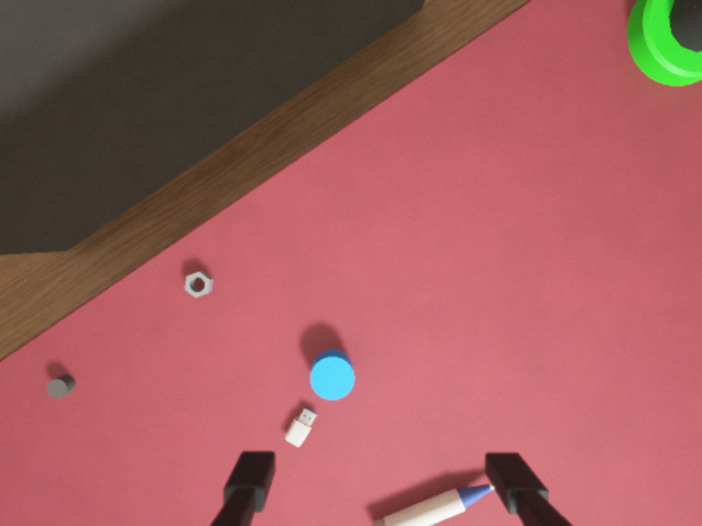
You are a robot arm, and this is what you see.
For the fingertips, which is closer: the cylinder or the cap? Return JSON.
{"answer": "cylinder"}
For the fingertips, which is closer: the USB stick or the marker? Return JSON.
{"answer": "USB stick"}
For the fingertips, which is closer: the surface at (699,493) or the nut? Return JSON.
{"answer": "nut"}
